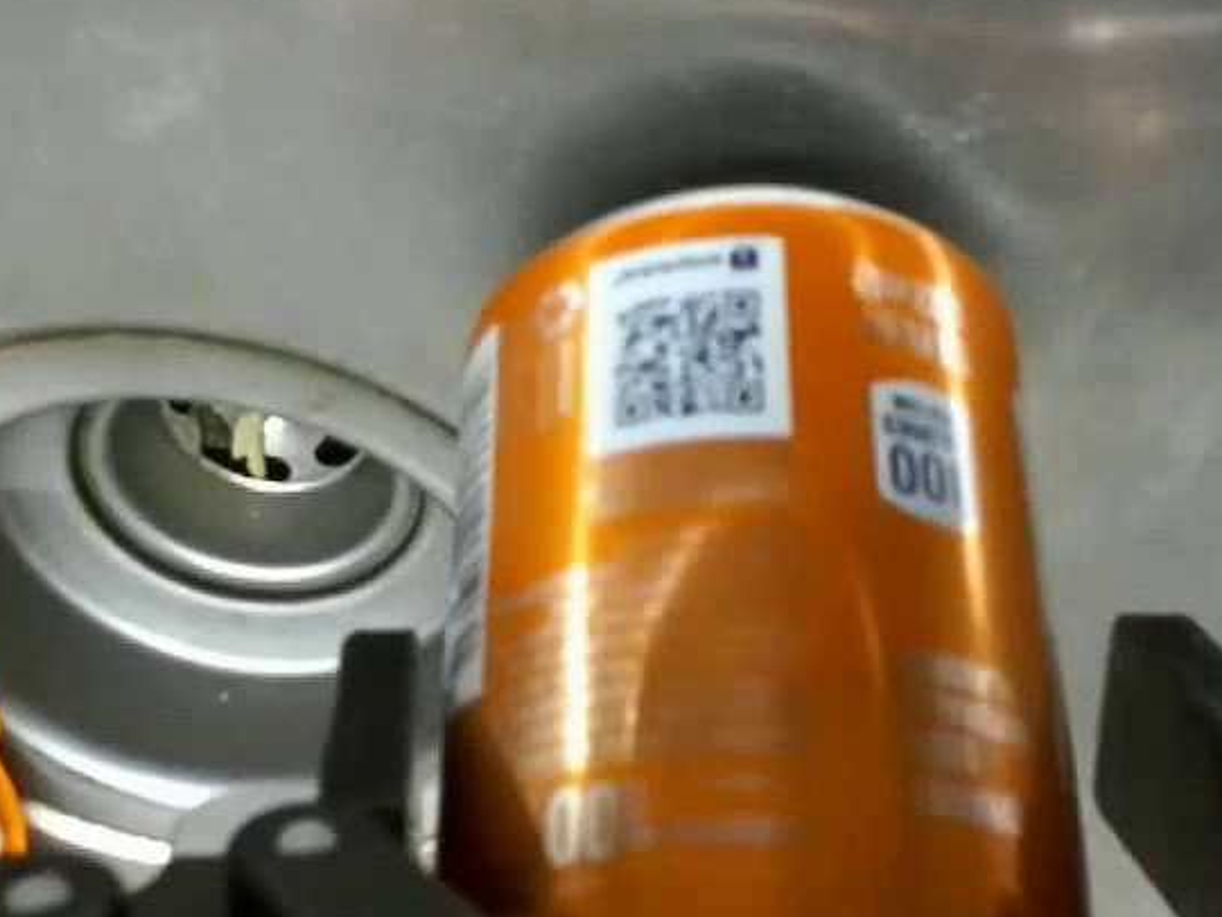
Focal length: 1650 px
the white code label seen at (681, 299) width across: 0.018 metres
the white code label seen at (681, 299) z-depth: 0.151 metres
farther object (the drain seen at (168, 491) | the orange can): the drain
